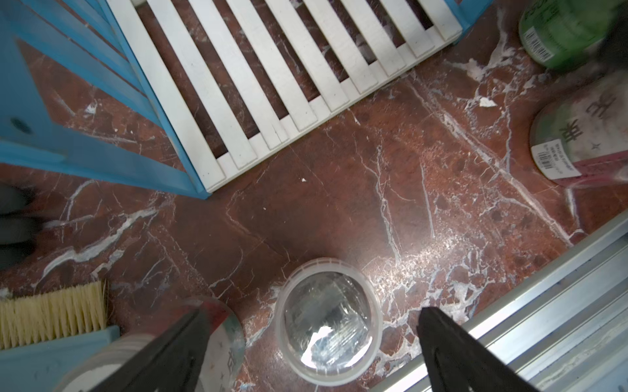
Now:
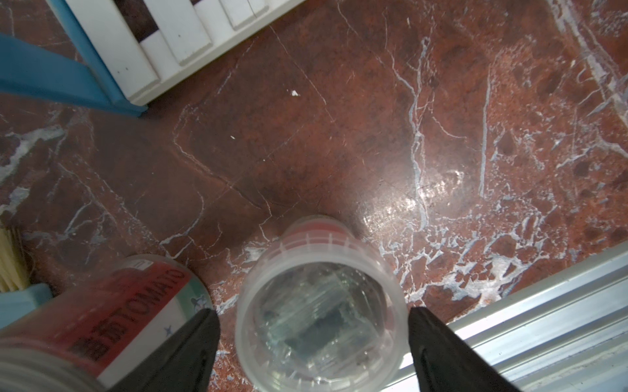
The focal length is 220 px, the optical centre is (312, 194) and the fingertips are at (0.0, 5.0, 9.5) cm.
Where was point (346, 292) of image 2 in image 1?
[343, 295]
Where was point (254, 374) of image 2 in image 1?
[287, 358]
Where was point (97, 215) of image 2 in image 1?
[167, 267]
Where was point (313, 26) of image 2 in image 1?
[313, 143]
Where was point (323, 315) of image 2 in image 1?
[329, 312]
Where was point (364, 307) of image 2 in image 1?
[355, 305]
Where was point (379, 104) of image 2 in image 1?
[356, 183]
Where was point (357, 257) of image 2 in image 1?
[348, 270]
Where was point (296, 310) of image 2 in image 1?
[312, 309]
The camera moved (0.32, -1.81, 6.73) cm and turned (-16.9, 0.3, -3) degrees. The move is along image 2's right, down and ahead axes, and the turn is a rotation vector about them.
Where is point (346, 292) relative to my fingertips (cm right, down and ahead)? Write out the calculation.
In image 1: (343, 295)
Lens distortion: small
Corrected for the turn = (343, 295) rotated by (16.9, -0.3, 3) degrees = (336, 225)
Shift in y = 225 − 292 = -67 px
Pixels from centre = 225 − 194 = 31 px
Depth = (focal length × move down − pixels from centre × move ahead) ÷ shift = (220 × (-1.81) − 31 × 6.73) ÷ (-67) = (-398.2 − 208.63) ÷ (-67) = -606.83 ÷ (-67) = 9.1 cm
Right of the camera ≈ 1.4 cm
Down from the camera ≈ 3.8 cm
Offset = (right, down, depth) − fingertips = (1.4, 3.8, 9.1) − (0.0, 5.0, 9.5) = (1.4, -1.2, -0.4) cm
Is that point where the fingertips would close? maybe
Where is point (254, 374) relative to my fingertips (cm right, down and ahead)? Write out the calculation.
In image 1: (287, 358)
Lens distortion: small
Corrected for the turn = (287, 358) rotated by (16.9, -0.3, 3) degrees = (284, 272)
Shift in y = 272 − 374 = -102 px
Pixels from centre = 272 − 194 = 78 px
Depth = (focal length × move down − pixels from centre × move ahead) ÷ shift = (220 × (-1.81) − 78 × 6.73) ÷ (-102) = (-398.2 − 524.94) ÷ (-102) = -923.14 ÷ (-102) = 9.1 cm
Right of the camera ≈ -2.4 cm
Down from the camera ≈ 6.9 cm
Offset = (right, down, depth) − fingertips = (-2.4, 6.9, 9.1) − (0.0, 5.0, 9.5) = (-2.4, 1.9, -0.4) cm
Is that point where the fingertips would close? maybe
